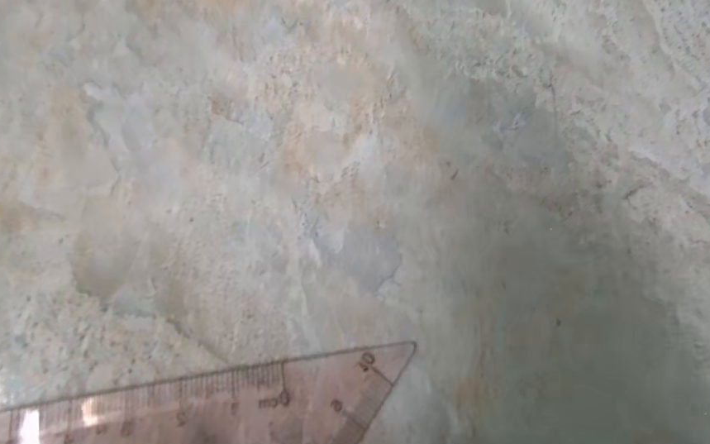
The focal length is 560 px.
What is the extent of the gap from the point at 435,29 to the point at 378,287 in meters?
0.075

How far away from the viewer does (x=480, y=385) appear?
0.131 metres

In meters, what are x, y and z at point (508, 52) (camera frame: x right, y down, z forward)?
(0.047, -0.048, 0.162)

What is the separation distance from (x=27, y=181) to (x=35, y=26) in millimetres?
41

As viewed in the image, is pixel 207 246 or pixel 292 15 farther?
pixel 292 15

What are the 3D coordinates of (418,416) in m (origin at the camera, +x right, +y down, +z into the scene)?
(0.015, 0.040, 0.127)

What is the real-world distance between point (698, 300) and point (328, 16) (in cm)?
12.5

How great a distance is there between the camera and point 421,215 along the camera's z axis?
0.142m

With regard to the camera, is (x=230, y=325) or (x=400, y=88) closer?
(x=230, y=325)

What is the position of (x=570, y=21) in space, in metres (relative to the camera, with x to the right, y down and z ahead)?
(0.069, -0.060, 0.170)

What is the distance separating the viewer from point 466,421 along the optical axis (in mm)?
128

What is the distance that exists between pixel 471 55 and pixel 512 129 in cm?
2.4

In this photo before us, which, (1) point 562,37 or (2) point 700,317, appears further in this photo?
(1) point 562,37

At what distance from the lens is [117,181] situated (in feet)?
0.444

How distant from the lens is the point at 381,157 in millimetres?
146

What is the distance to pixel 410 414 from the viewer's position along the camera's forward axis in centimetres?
12.7

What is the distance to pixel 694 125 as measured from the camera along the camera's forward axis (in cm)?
16.3

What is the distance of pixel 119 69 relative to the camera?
145mm

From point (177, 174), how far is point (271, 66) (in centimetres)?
3.7

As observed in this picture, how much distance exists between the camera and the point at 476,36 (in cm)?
16.2
